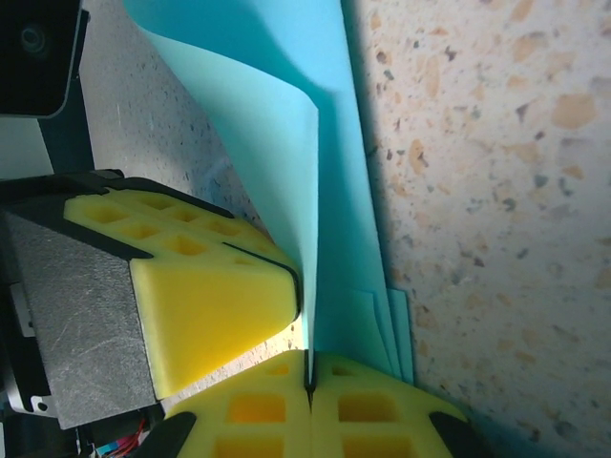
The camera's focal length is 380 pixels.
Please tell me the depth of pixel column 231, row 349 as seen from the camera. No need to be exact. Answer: 9 cm
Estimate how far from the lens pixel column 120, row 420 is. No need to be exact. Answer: 42 cm
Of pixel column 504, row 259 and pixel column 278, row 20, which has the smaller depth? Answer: Pixel column 504, row 259
